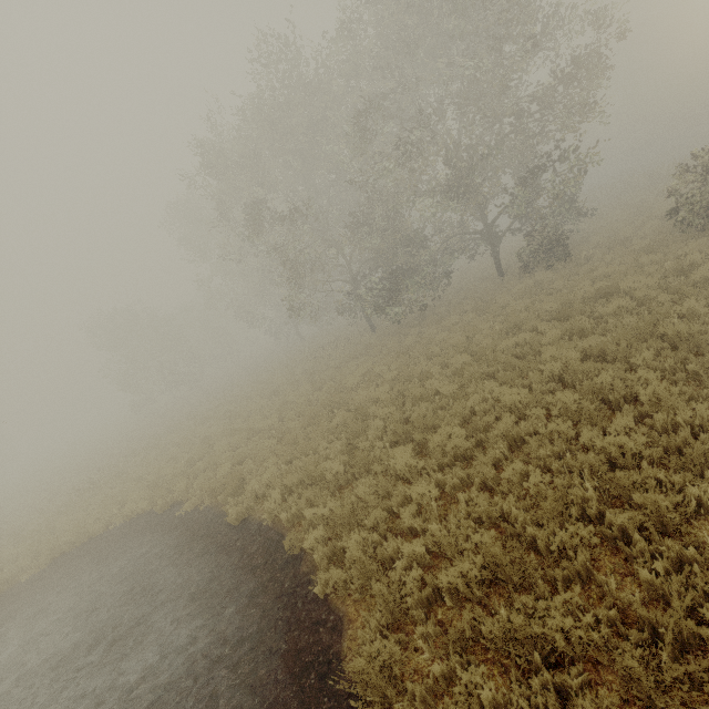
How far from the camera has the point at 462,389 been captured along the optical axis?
1008 cm

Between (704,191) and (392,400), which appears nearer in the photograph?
(392,400)

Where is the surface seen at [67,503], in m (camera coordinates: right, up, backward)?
(-15.00, -7.78, -18.50)

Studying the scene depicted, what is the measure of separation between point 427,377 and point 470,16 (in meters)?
14.5

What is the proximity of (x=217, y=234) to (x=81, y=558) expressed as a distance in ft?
105

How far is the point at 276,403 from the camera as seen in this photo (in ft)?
58.2

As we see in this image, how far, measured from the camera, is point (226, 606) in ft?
21.8

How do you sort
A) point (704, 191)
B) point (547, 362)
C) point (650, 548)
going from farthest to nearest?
1. point (704, 191)
2. point (547, 362)
3. point (650, 548)

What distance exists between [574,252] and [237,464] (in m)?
19.3

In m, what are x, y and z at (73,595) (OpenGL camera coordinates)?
(-7.74, -6.64, -9.77)

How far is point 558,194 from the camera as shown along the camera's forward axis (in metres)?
16.0

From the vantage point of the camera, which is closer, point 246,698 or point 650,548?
point 650,548

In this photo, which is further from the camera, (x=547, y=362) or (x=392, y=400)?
(x=392, y=400)

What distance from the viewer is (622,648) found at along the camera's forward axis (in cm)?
336

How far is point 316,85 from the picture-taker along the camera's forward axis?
724 inches

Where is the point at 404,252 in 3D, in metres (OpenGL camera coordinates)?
(2.97, 6.04, -20.91)

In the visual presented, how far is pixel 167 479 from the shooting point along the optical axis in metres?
14.8

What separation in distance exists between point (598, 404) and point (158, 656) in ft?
29.6

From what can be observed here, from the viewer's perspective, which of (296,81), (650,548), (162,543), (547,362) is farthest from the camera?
(296,81)

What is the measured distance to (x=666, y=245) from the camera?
1337 centimetres

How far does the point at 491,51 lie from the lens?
1359cm

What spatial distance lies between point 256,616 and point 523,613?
446cm
